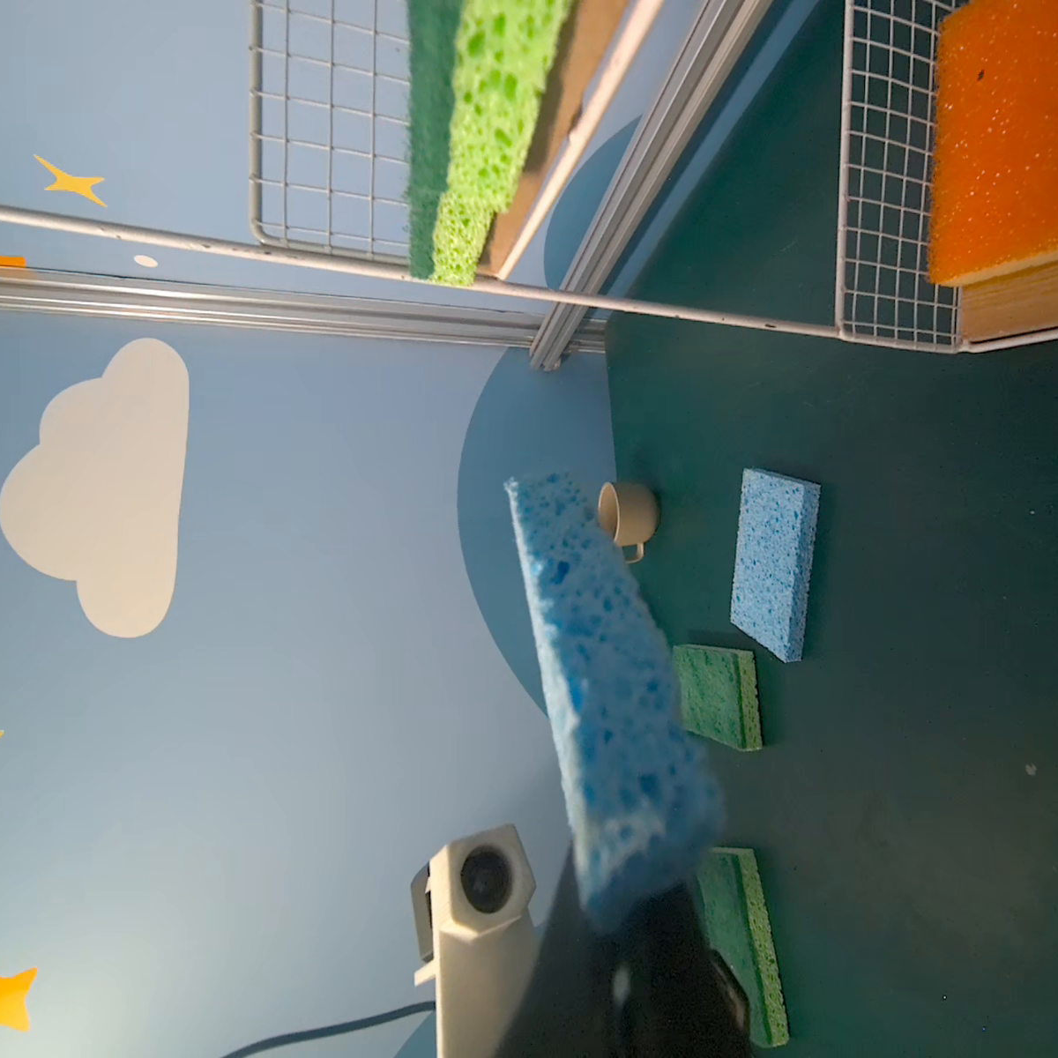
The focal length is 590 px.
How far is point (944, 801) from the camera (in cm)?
31.6
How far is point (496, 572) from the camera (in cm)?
76.3
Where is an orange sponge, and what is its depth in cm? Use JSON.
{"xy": [1021, 49], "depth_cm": 24.2}
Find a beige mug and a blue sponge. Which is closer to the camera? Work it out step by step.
Beige mug: at (628, 509), depth: about 63.5 cm
Blue sponge: at (780, 501), depth: about 42.6 cm
Compare the depths: 42.6 < 63.5
Answer: blue sponge
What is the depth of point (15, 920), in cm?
56.4
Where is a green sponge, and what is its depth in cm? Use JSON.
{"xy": [727, 879], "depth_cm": 48.7}
